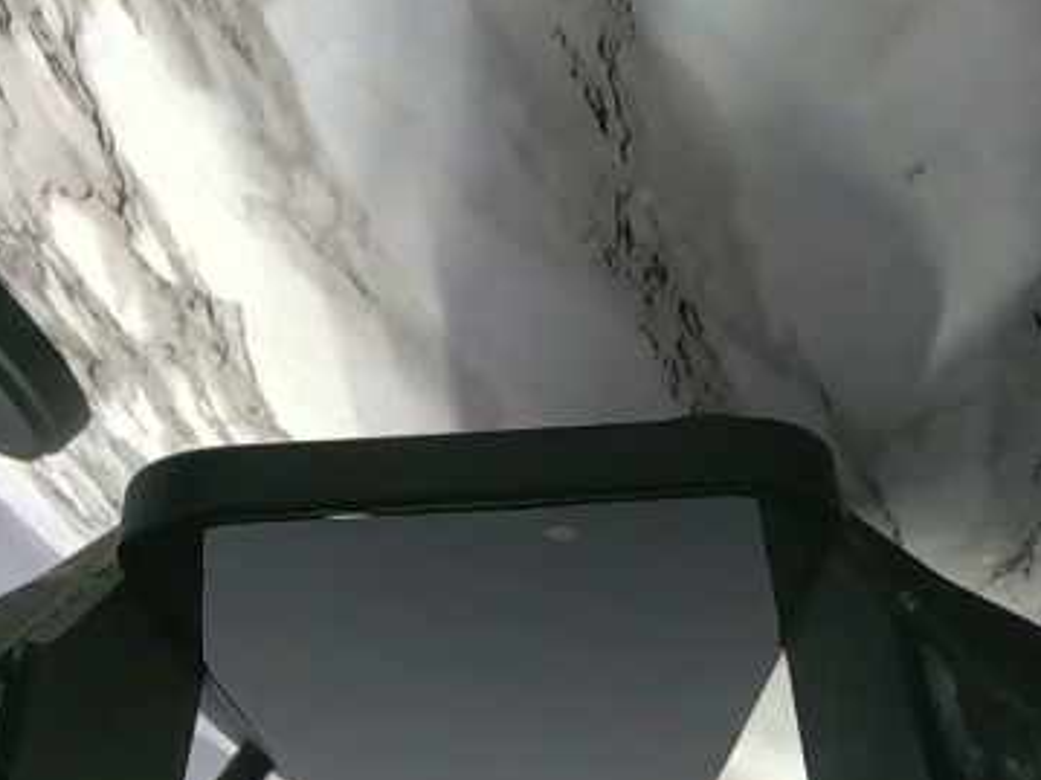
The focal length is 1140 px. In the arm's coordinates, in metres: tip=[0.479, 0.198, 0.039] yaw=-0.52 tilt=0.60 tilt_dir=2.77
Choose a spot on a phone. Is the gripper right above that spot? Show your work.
Phone: pixel (474, 633)
Going straight down, the gripper lands at: (503, 516)
Offset right in the image ≈ 0.007 m, after correcting for the viewing angle (in raw pixels, the point is left of the landing spot)
Offset up in the image ≈ 0.003 m
Image right, in the arm's axes = (cos(yaw), sin(yaw)) = (cos(-0.52), sin(-0.52)) = (0.868, -0.497)
Image up, in the arm's axes = (-sin(yaw), cos(yaw)) = (0.497, 0.868)
Move = offset right × image right + offset up × image up = 0.007 × (0.868, -0.497) + 0.003 × (0.497, 0.868) = (0.008, -0.001) m
Goal = tip + move = (0.479, 0.198) + (0.008, -0.001) = (0.487, 0.197) m
Length of the move = √(0.008² + (-0.001)²) = 0.008 m
Lined up (within 0.02 m)? 0.008 < 0.02, so yes
